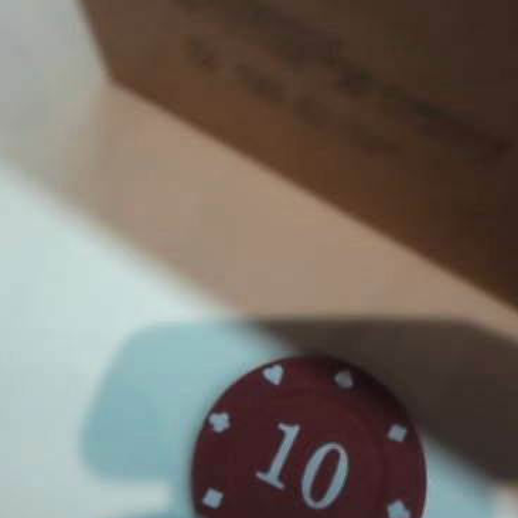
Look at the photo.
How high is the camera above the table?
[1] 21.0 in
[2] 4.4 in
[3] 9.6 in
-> [2]
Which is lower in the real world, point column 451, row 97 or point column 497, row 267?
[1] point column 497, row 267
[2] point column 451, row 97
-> [1]
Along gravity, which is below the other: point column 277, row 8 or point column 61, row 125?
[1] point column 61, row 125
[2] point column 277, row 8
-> [1]
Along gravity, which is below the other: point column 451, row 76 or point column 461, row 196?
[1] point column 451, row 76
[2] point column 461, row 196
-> [2]
